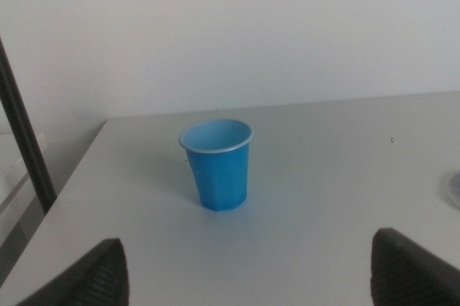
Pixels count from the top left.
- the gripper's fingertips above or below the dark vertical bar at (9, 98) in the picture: Below.
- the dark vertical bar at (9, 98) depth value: 41.1 cm.
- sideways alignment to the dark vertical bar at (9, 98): 23.8 cm left.
